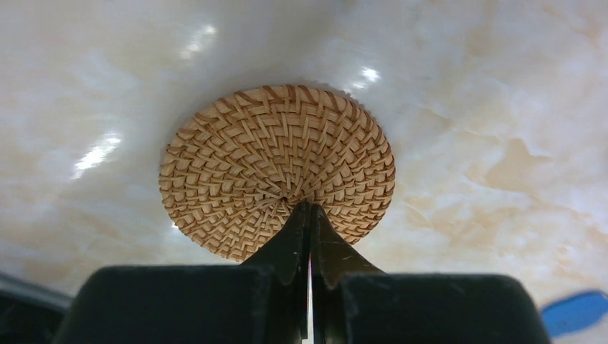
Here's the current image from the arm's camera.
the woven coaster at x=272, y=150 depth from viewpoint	0.13 meters
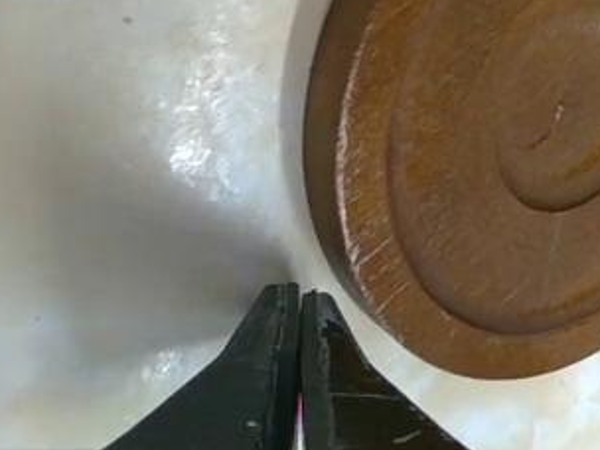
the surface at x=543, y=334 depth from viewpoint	0.18 meters
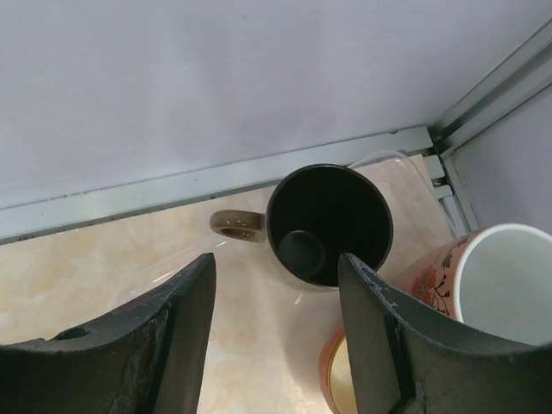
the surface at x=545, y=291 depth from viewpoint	0.20 meters
